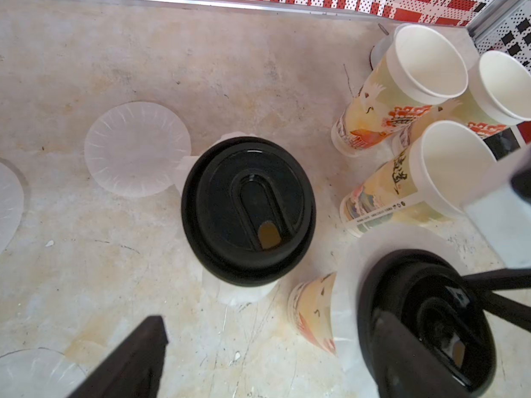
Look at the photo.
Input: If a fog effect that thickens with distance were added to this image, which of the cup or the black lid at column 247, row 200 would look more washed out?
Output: The cup.
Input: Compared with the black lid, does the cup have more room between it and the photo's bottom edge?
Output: Yes.
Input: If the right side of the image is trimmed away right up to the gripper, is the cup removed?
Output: Yes.
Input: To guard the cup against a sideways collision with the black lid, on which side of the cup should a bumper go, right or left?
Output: Left.
